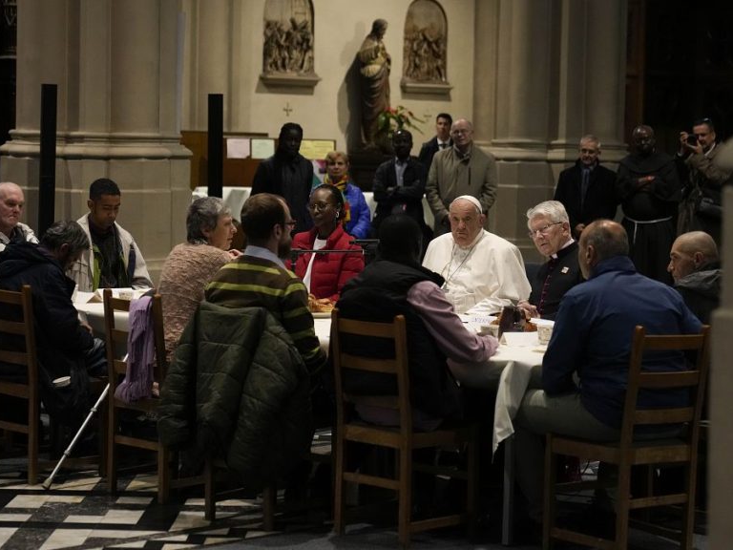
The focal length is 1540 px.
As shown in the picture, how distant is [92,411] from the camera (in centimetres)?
686

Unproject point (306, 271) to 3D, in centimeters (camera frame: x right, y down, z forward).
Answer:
(-30, -2, 778)

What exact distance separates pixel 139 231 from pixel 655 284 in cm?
544

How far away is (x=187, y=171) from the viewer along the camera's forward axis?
10891 millimetres

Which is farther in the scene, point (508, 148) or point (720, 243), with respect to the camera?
point (508, 148)

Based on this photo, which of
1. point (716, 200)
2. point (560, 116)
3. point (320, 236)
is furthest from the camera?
point (560, 116)

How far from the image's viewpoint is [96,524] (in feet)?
20.3

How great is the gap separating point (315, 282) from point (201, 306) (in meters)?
1.77

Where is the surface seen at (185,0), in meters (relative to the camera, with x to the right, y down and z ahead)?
(-1.71, -2.60, 14.62)

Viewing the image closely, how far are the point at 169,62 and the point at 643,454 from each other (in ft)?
19.8

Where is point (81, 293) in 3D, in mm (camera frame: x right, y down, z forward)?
(-1422, 93, 7712)

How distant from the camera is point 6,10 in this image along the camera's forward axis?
15147 millimetres

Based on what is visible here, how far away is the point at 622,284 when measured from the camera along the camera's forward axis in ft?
18.6

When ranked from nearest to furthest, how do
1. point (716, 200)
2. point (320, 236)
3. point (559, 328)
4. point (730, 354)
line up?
1. point (730, 354)
2. point (559, 328)
3. point (320, 236)
4. point (716, 200)

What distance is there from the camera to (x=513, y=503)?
19.7 ft

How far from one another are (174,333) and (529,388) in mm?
1558

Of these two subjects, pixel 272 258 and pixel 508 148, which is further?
pixel 508 148

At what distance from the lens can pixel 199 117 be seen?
14.7 metres

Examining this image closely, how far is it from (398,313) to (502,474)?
127cm

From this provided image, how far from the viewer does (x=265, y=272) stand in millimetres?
6010

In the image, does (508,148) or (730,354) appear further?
(508,148)

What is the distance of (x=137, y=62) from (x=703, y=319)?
5.26 meters

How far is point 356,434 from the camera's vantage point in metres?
6.02
